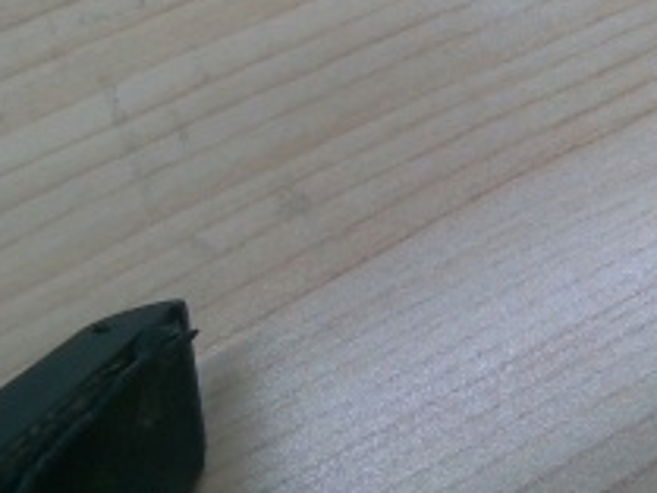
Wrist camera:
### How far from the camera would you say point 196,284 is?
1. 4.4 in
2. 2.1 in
1

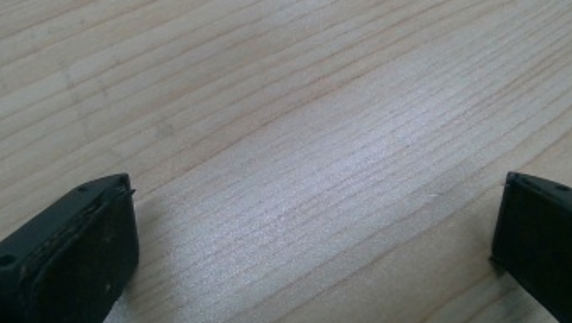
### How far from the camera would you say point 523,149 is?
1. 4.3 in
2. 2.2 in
1

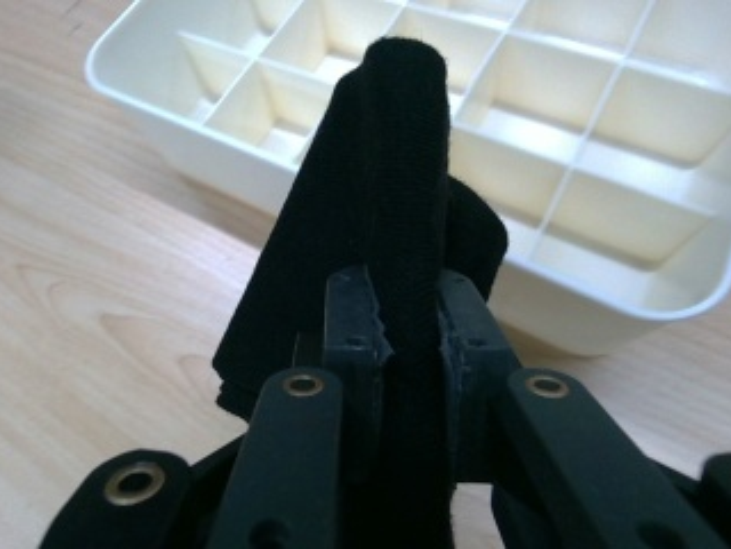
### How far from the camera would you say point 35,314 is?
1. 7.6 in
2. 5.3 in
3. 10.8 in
3

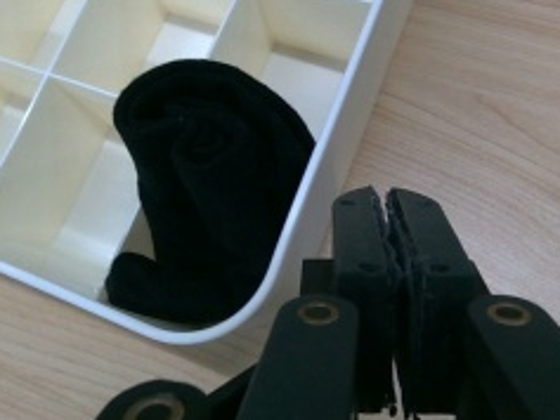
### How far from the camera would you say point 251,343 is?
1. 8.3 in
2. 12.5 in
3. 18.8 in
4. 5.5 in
1

